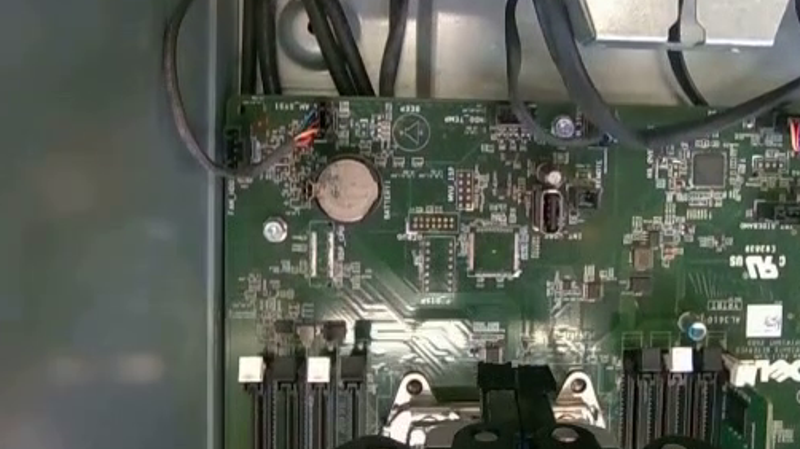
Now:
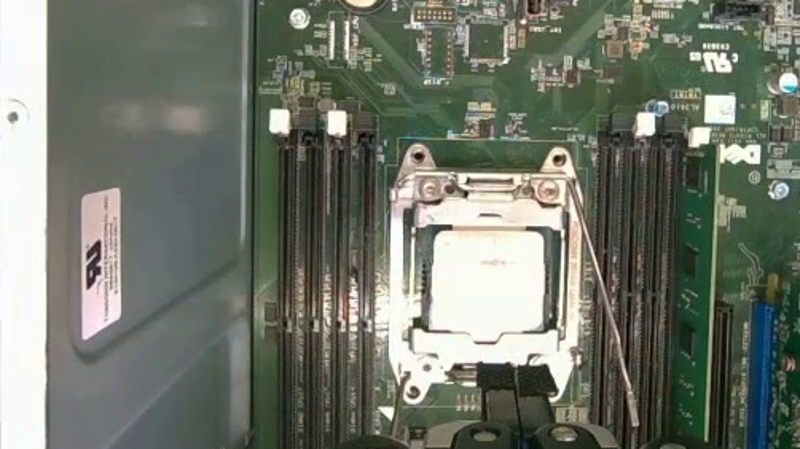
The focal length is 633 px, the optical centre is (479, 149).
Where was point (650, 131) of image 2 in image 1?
[687, 367]
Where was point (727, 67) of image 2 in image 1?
[773, 272]
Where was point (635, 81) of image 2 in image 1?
[666, 293]
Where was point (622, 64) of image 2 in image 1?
[651, 273]
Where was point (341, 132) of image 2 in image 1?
[324, 379]
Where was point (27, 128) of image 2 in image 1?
out of view
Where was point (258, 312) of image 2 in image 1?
out of view
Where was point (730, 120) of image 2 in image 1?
[776, 332]
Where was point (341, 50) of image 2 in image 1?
[325, 265]
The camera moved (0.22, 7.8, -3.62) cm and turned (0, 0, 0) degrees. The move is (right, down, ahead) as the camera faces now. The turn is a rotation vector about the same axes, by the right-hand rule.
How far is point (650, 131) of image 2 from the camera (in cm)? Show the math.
Match in image 1: (687, 367)
Lens distortion: small
With the camera's turn undone = (687, 367) rotated by (0, 0, 0) degrees = (687, 367)
Disparity in y = 367 − 131 = 236 px
Pixels from centre = 367 − 149 = 218 px
Depth = (focal length × move down − pixels from centre × move ahead) / disparity = (633 × 7.8 − 218 × (-3.62)) / 236 = (4937.4 − (-789.16)) / 236 = 5726.56 / 236 = 24.3 cm
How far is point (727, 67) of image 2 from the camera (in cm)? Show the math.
Match in image 1: (773, 272)
Lens distortion: small
With the camera's turn undone = (773, 272) rotated by (0, 0, 0) degrees = (773, 272)
Disparity in y = 272 − 67 = 205 px
Pixels from centre = 272 − 149 = 123 px
Depth = (focal length × move down − pixels from centre × move ahead) / disparity = (633 × 7.8 − 123 × (-3.62)) / 205 = (4937.4 − (-445.26)) / 205 = 5382.66 / 205 = 26.3 cm
